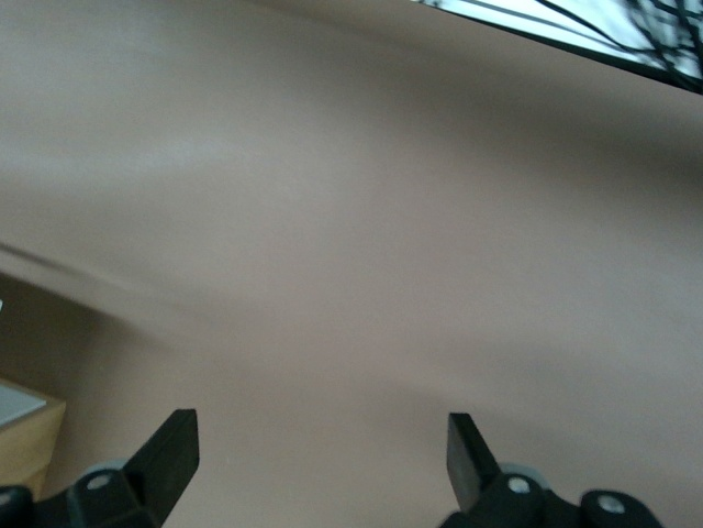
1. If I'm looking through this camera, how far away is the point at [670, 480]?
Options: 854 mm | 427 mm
427 mm
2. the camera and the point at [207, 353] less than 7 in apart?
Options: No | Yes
No
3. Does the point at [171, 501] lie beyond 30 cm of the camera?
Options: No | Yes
No
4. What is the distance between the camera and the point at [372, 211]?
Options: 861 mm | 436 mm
436 mm
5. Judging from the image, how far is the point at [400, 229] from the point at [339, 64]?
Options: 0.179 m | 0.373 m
0.179 m
